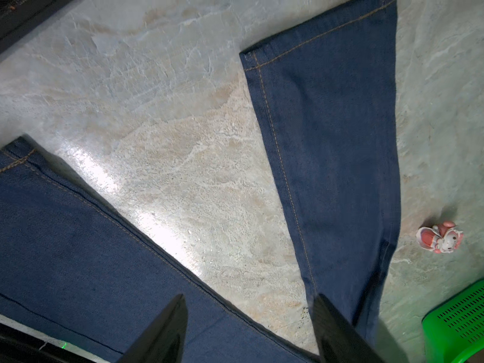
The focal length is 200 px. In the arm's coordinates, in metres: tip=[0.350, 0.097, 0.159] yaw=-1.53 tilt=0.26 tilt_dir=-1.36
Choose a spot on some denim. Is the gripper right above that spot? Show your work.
Denim: pixel (61, 266)
Spot straight below the gripper: (213, 177)
Offset right in the picture ≈ -0.170 m
Offset up in the picture ≈ -0.081 m
Picture right, in the arm's axes = (cos(yaw), sin(yaw)) = (cos(-1.53), sin(-1.53)) = (0.041, -0.999)
Picture up, in the arm's axes = (-sin(yaw), cos(yaw)) = (0.999, 0.041)
Move = offset right * picture right + offset up * picture up = -0.170 * (0.041, -0.999) + (-0.081) * (0.999, 0.041) = (-0.088, 0.167) m
Goal = tip + move = (0.350, 0.097) + (-0.088, 0.167) = (0.262, 0.264) m
Length of the move = sqrt((-0.088)^2 + 0.167^2) = 0.189 m
Lined up (within 0.02 m)? 0.189 >= 0.02, so no
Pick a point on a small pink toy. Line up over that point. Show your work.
Small pink toy: pixel (440, 238)
Spot straight below the gripper: (213, 177)
Offset right in the picture ≈ 0.360 m
Offset up in the picture ≈ -0.126 m
Picture right, in the arm's axes = (cos(yaw), sin(yaw)) = (cos(-1.53), sin(-1.53)) = (0.041, -0.999)
Picture up, in the arm's axes = (-sin(yaw), cos(yaw)) = (0.999, 0.041)
Move = offset right * picture right + offset up * picture up = 0.360 * (0.041, -0.999) + (-0.126) * (0.999, 0.041) = (-0.111, -0.365) m
Goal = tip + move = (0.350, 0.097) + (-0.111, -0.365) = (0.239, -0.268) m
Length of the move = sqrt((-0.111)^2 + (-0.365)^2) = 0.382 m
Lined up before moving (within 0.02 m)? 0.382 >= 0.02, so no
